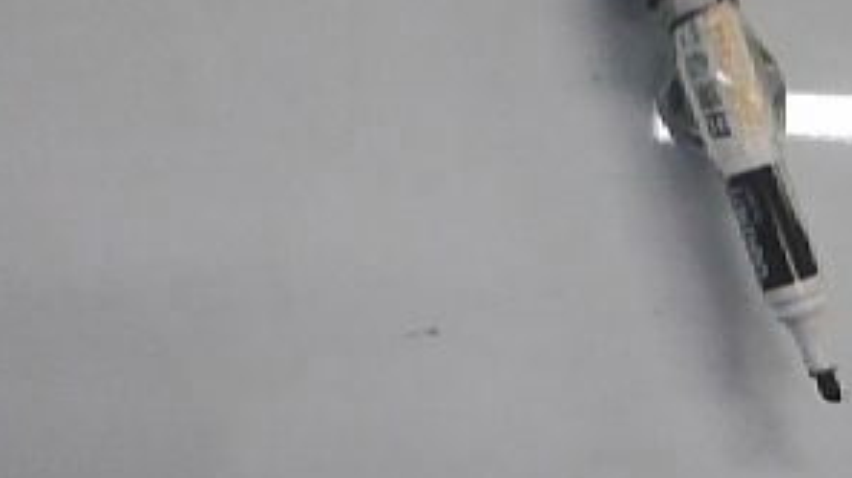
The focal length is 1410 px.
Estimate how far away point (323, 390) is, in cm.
35.5
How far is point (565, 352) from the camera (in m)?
0.355
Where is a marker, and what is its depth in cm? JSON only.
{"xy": [721, 99], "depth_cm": 32.3}
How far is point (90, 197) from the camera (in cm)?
35.1
